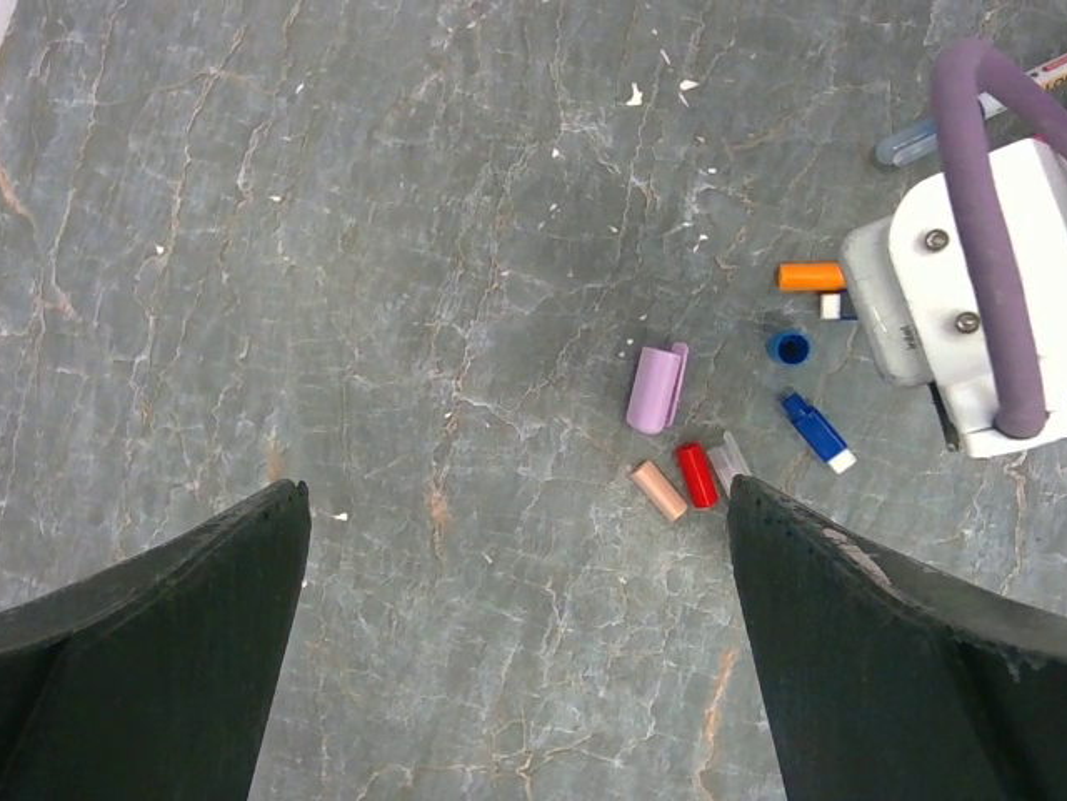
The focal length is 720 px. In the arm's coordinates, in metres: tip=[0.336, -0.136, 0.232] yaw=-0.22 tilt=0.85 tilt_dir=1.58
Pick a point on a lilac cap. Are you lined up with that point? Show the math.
Lilac cap: pixel (652, 404)
Where the gripper would land if lowered straight down: (626, 414)
Offset right in the picture: about 0.013 m
Offset up in the picture: about 0.006 m
Picture right, in the arm's axes = (cos(yaw), sin(yaw)) = (cos(-0.22), sin(-0.22)) = (0.976, -0.218)
Picture up, in the arm's axes = (-sin(yaw), cos(yaw)) = (0.218, 0.976)
Move = offset right * picture right + offset up * picture up = 0.013 * (0.976, -0.218) + 0.006 * (0.218, 0.976) = (0.014, 0.003) m
Goal = tip + move = (0.336, -0.136) + (0.014, 0.003) = (0.350, -0.133) m
Length of the move = sqrt(0.014^2 + 0.003^2) = 0.014 m
Lined up (within 0.02 m)? 0.014 < 0.02, so yes
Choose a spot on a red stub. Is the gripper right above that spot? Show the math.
Red stub: pixel (692, 458)
Where the gripper would land if lowered straight down: (626, 414)
Offset right in the picture: about 0.031 m
Offset up in the picture: about -0.021 m
Picture right, in the arm's axes = (cos(yaw), sin(yaw)) = (cos(-0.22), sin(-0.22)) = (0.976, -0.218)
Picture up, in the arm's axes = (-sin(yaw), cos(yaw)) = (0.218, 0.976)
Move = offset right * picture right + offset up * picture up = 0.031 * (0.976, -0.218) + (-0.021) * (0.218, 0.976) = (0.026, -0.027) m
Goal = tip + move = (0.336, -0.136) + (0.026, -0.027) = (0.362, -0.163) m
Length of the move = sqrt(0.026^2 + (-0.027)^2) = 0.037 m
Lined up (within 0.02 m)? 0.037 >= 0.02, so no
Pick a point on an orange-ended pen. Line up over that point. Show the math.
Orange-ended pen: pixel (806, 276)
Where the gripper would land if lowered straight down: (626, 414)
Offset right in the picture: about 0.081 m
Offset up in the picture: about 0.064 m
Picture right, in the arm's axes = (cos(yaw), sin(yaw)) = (cos(-0.22), sin(-0.22)) = (0.976, -0.218)
Picture up, in the arm's axes = (-sin(yaw), cos(yaw)) = (0.218, 0.976)
Move = offset right * picture right + offset up * picture up = 0.081 * (0.976, -0.218) + 0.064 * (0.218, 0.976) = (0.093, 0.045) m
Goal = tip + move = (0.336, -0.136) + (0.093, 0.045) = (0.429, -0.091) m
Length of the move = sqrt(0.093^2 + 0.045^2) = 0.103 m
Lined up before moving (within 0.02 m)? 0.103 >= 0.02, so no
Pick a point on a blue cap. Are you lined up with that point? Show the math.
Blue cap: pixel (821, 434)
Where the gripper would land if lowered straight down: (626, 414)
Offset right in the picture: about 0.089 m
Offset up in the picture: about -0.009 m
Picture right, in the arm's axes = (cos(yaw), sin(yaw)) = (cos(-0.22), sin(-0.22)) = (0.976, -0.218)
Picture up, in the arm's axes = (-sin(yaw), cos(yaw)) = (0.218, 0.976)
Move = offset right * picture right + offset up * picture up = 0.089 * (0.976, -0.218) + (-0.009) * (0.218, 0.976) = (0.085, -0.028) m
Goal = tip + move = (0.336, -0.136) + (0.085, -0.028) = (0.421, -0.164) m
Length of the move = sqrt(0.085^2 + (-0.028)^2) = 0.089 m
Lined up (within 0.02 m)? 0.089 >= 0.02, so no
